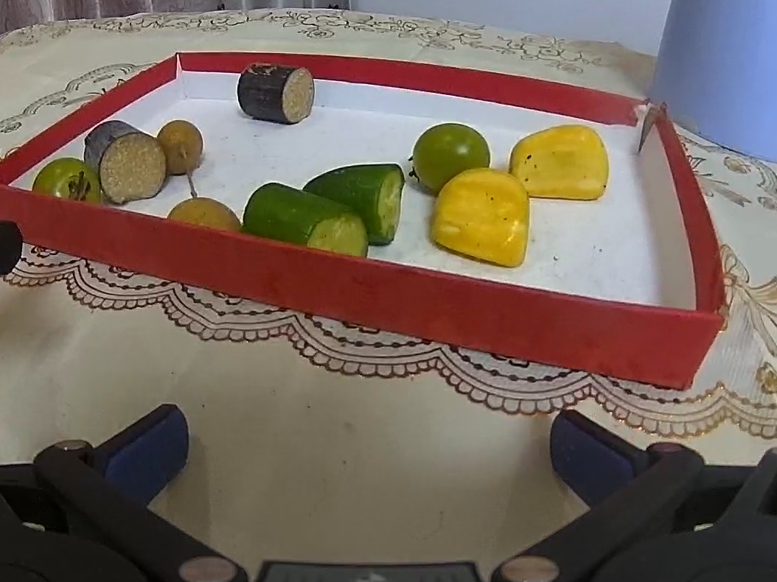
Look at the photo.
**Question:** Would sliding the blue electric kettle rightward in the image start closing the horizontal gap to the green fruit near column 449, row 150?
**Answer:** No

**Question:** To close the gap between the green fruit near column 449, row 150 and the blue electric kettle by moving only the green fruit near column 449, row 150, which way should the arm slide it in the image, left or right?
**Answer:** Right

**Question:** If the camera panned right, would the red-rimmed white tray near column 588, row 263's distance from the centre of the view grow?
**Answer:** No

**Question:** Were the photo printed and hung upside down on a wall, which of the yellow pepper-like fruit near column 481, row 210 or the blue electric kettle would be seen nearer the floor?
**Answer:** The blue electric kettle

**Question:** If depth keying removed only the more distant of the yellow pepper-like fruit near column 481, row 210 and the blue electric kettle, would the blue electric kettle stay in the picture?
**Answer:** No

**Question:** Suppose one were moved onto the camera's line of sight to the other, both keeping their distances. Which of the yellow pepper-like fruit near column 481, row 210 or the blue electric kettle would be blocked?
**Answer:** The blue electric kettle

